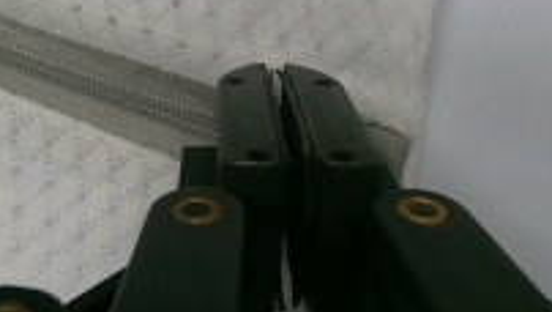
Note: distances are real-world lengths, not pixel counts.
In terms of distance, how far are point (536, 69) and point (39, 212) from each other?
9.7 centimetres

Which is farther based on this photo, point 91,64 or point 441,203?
point 91,64

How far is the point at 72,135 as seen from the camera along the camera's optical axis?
10.0 centimetres

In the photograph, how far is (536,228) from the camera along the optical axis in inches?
4.20

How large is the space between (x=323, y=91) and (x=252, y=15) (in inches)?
1.06

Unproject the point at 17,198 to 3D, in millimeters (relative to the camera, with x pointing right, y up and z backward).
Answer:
(-49, -8, -110)

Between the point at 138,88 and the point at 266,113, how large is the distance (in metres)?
0.029

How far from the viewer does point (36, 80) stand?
10.3 centimetres

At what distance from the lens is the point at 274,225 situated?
7.7 centimetres

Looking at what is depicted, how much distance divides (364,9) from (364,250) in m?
0.058

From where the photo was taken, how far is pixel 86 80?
0.335 ft

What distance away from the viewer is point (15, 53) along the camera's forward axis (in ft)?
0.349

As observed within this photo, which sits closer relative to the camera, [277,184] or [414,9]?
[277,184]

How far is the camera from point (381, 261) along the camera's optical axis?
69 millimetres

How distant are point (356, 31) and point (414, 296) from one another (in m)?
0.061

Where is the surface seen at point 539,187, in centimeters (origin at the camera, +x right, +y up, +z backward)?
(4.5, -0.5, -10.8)

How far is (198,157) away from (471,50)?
2.38 inches

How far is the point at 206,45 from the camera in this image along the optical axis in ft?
0.343

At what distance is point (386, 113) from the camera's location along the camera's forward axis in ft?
0.354

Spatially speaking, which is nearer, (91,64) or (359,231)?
(359,231)

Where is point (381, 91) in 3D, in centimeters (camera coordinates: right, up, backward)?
(1.9, 1.2, -10.9)
